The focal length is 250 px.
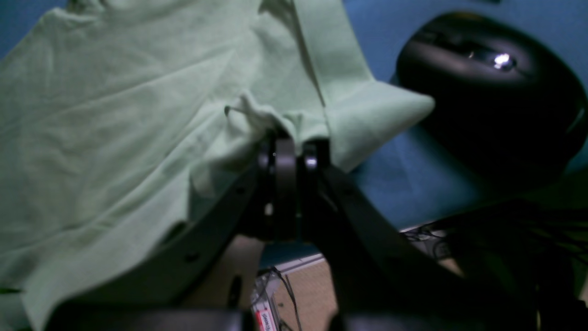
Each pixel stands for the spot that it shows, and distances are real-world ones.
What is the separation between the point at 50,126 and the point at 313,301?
0.881 m

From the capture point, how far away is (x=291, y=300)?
90.5 centimetres

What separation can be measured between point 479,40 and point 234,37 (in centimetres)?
17.7

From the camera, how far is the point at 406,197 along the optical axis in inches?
6.81

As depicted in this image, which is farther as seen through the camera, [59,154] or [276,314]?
[276,314]

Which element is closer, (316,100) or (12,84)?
(316,100)

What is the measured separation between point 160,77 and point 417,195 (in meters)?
0.235

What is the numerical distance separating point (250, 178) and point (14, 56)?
0.368 meters

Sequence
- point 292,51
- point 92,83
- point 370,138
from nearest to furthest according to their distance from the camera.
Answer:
point 370,138, point 292,51, point 92,83

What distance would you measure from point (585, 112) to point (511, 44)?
53 mm

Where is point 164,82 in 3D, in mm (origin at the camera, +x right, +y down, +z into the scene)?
(-115, -74, 224)

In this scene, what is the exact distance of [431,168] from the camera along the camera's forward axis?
0.170 m

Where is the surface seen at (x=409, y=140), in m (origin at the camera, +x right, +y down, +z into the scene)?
(0.081, -0.018, 0.175)

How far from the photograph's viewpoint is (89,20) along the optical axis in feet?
0.826

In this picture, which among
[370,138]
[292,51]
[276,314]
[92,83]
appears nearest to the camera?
[370,138]

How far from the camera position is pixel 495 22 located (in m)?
0.148

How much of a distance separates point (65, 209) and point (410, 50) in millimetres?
305

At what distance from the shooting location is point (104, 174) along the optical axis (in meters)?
0.209

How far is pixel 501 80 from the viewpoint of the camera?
0.458 ft

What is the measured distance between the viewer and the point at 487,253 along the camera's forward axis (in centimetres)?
72.4

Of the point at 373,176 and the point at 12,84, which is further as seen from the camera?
the point at 12,84

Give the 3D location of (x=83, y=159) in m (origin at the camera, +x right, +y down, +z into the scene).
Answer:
(-0.194, -0.005, 0.231)

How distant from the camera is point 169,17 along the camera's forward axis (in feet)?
0.757
